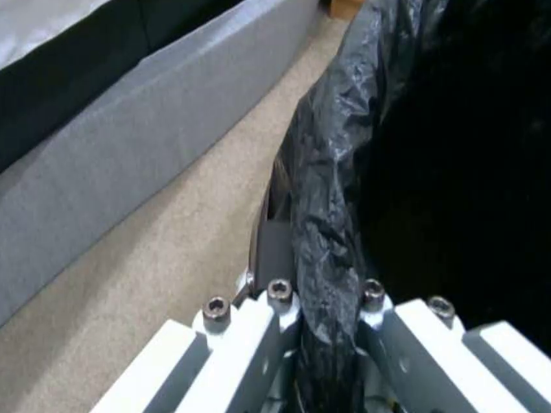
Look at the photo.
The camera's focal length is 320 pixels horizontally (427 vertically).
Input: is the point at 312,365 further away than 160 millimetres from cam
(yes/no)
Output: No.
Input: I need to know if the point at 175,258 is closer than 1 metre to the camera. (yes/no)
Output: Yes.
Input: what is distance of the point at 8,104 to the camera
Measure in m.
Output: Approx. 0.355 metres.
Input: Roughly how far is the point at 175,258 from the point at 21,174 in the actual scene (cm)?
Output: Approx. 23.3 centimetres.
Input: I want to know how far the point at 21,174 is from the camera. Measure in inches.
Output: Approx. 16.1 inches.
